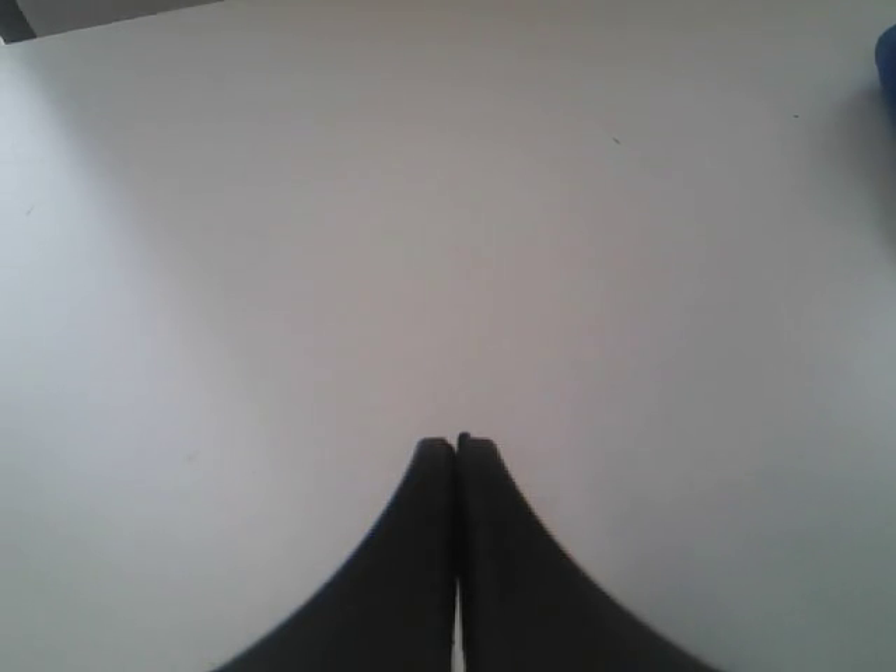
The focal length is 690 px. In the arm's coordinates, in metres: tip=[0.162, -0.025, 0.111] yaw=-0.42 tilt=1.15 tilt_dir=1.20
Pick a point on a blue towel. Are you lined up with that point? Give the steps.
Blue towel: at (885, 63)
Where the gripper would land if it went straight down: below the picture
Gap right in the picture ≈ 0.228 m
Gap up in the picture ≈ 0.297 m
Picture right, in the arm's axes = (cos(yaw), sin(yaw)) = (cos(-0.42), sin(-0.42)) = (0.913, -0.408)
Picture up, in the arm's axes = (-sin(yaw), cos(yaw)) = (0.408, 0.913)
Move = gap right × picture right + gap up × picture up = 0.228 × (0.913, -0.408) + 0.297 × (0.408, 0.913) = (0.329, 0.178) m
Target = tip + move = (0.162, -0.025) + (0.329, 0.178) = (0.491, 0.153) m
Distance to move = √(0.329² + 0.178²) = 0.374 m
Lined up (within 0.02 m)? 0.374 ≥ 0.02, so no
